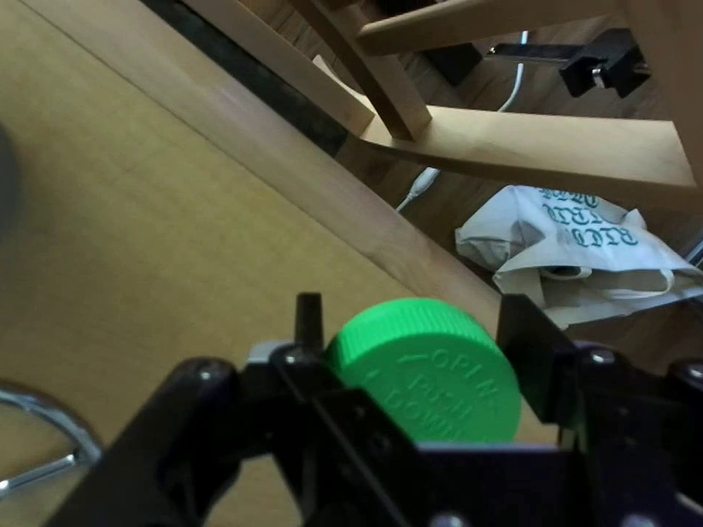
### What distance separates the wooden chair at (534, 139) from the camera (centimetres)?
Approximately 35.4cm.

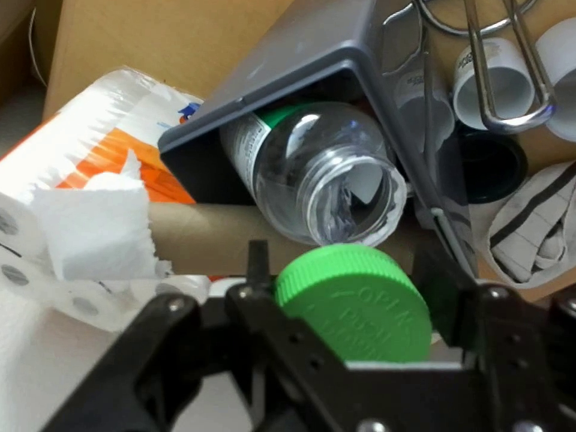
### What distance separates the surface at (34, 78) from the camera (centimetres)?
Approximately 83.6cm.

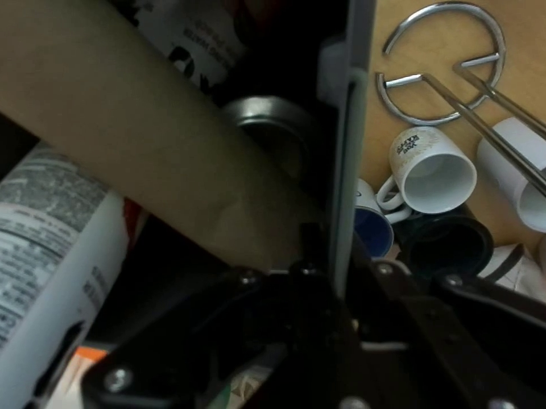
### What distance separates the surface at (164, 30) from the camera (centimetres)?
Approximately 18.1cm.

